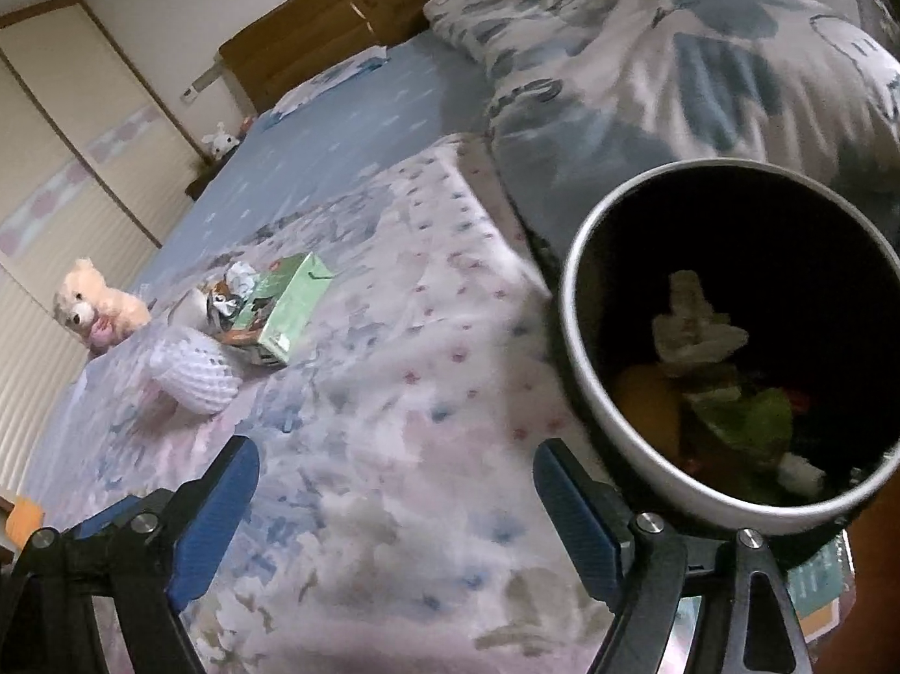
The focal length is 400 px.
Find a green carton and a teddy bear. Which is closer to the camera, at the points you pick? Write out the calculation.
Green carton: at (267, 327), depth ≈ 25.6 cm
Teddy bear: at (100, 312), depth ≈ 57.1 cm
Compare the depths: 25.6 < 57.1
Closer to the camera: green carton
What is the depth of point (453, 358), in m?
0.197
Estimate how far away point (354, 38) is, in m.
1.707
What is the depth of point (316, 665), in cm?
12.3
